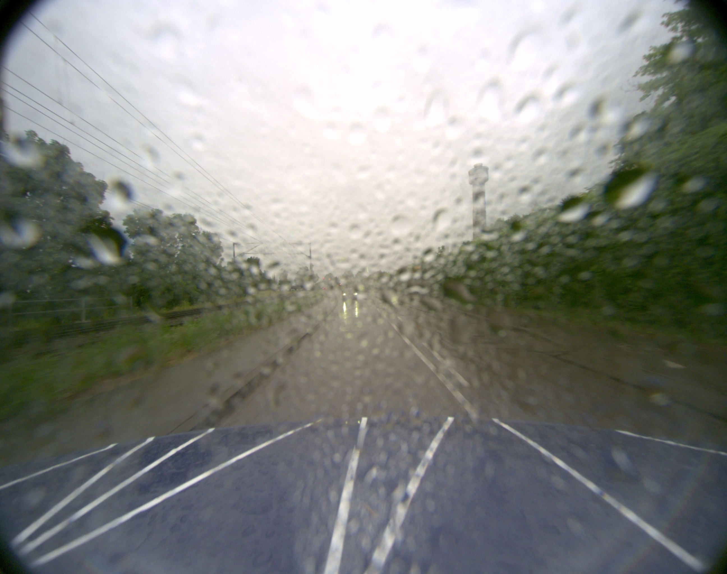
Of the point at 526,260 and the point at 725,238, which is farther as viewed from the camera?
the point at 526,260

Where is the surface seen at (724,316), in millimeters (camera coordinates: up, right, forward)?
(-510, 6761, 4808)

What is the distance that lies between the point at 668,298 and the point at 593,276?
225 centimetres

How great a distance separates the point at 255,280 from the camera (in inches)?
2349

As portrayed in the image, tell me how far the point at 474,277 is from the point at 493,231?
2075 centimetres

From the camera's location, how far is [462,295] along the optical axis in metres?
17.7

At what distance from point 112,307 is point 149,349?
1559 centimetres

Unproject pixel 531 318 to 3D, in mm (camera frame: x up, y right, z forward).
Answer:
(-1122, 6609, 10102)

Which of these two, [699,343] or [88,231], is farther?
[88,231]

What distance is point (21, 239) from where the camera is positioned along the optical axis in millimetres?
12193

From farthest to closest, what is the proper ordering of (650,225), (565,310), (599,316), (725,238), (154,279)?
(154,279)
(565,310)
(599,316)
(650,225)
(725,238)

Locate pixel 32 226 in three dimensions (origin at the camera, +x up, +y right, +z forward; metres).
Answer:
(3.04, -15.88, 12.18)

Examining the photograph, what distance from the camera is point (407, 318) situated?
12.9 metres

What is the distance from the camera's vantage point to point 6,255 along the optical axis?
1136 cm

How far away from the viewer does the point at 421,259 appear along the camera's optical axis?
99.5ft

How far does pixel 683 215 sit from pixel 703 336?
2497mm

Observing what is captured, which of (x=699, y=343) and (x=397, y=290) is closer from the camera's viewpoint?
(x=699, y=343)

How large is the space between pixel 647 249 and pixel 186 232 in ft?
92.0

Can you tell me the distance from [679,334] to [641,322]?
76cm

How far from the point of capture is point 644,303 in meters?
6.24

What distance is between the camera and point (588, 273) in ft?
26.5

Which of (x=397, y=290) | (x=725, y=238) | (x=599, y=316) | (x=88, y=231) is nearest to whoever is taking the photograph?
(x=725, y=238)

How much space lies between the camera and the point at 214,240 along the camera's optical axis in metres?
34.0
